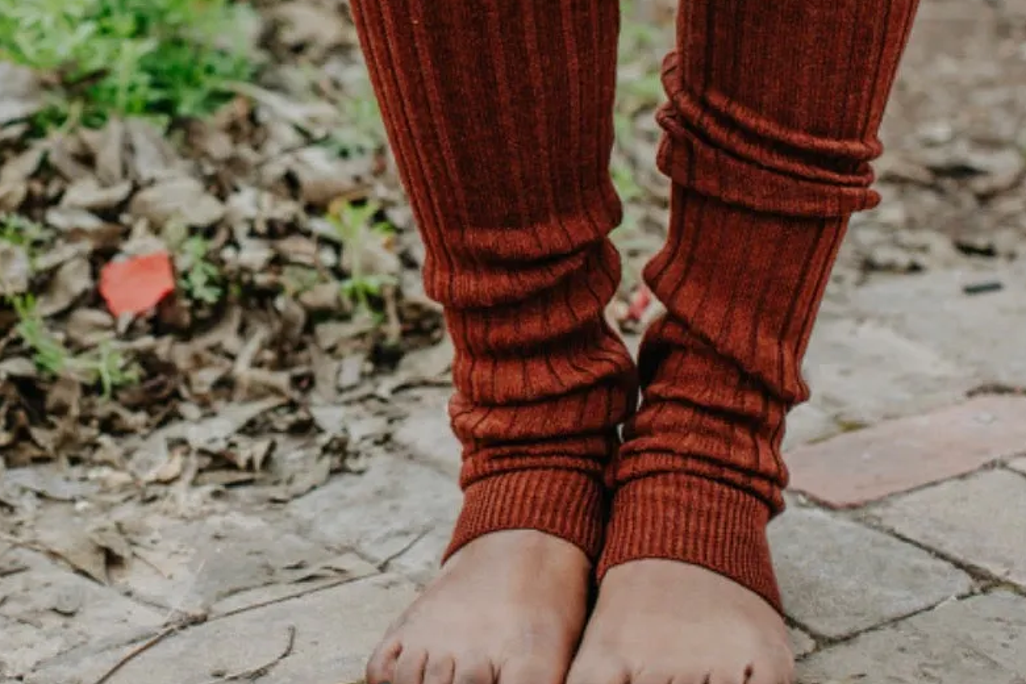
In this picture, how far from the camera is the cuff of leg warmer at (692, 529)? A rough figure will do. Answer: around 1.4 m
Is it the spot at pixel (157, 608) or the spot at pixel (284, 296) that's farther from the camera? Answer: the spot at pixel (284, 296)
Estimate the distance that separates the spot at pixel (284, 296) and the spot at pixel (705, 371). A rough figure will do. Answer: around 0.5 m
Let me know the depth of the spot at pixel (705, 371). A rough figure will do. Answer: around 1.4 m
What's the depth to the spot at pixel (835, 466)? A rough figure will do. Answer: around 1.6 m
